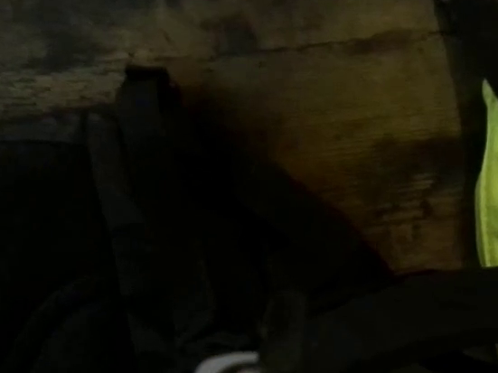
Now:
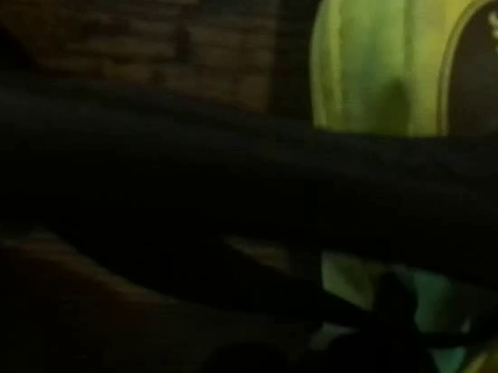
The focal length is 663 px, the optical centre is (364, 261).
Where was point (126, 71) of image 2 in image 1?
[401, 228]
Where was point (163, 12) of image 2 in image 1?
[414, 195]
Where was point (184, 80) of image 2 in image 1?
[429, 225]
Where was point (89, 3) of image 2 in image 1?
[379, 200]
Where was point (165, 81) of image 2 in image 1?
[420, 228]
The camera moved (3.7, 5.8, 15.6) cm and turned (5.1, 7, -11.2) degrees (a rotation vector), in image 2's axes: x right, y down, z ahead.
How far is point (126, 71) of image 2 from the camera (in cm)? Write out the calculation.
In image 1: (401, 228)
Lens distortion: small
Corrected for the turn = (401, 228) rotated by (-5.1, -7, 11.2) degrees = (320, 287)
Shift in y = 287 - 71 = 216 px
Pixels from centre = 287 - 261 = 26 px
Depth = (focal length * move down - pixels from centre * move ahead) / shift = (663 * 5.8 - 26 * 15.6) / 216 = (3845.4 - 405.6) / 216 = 3439.8 / 216 = 15.9 cm
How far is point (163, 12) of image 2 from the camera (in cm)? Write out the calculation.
In image 1: (414, 195)
Lens distortion: small
Corrected for the turn = (414, 195) rotated by (-5.1, -7, 11.2) degrees = (339, 257)
Shift in y = 257 - 12 = 245 px
Pixels from centre = 257 - 261 = -4 px
Depth = (focal length * move down - pixels from centre * move ahead) / shift = (663 * 5.8 - (-4) * 15.6) / 245 = (3845.4 - (-62.4)) / 245 = 3907.8 / 245 = 16.0 cm
